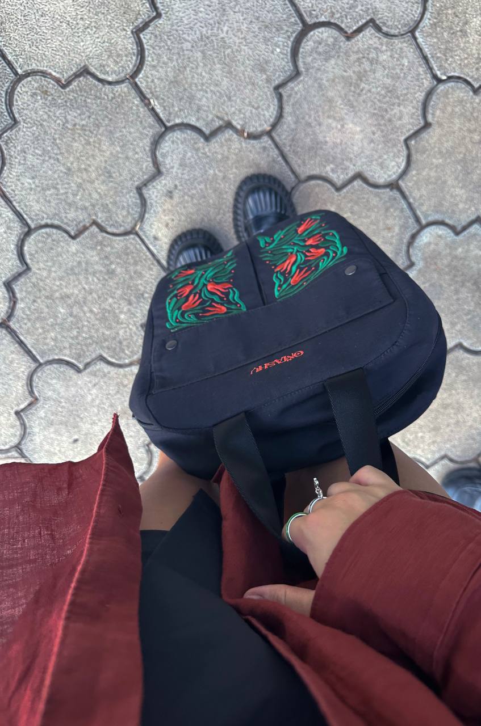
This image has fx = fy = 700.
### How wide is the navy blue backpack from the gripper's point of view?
31.5 centimetres.

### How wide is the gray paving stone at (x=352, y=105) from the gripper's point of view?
22.2 centimetres.

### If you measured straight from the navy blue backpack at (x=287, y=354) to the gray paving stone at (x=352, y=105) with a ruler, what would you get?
44.7 centimetres.

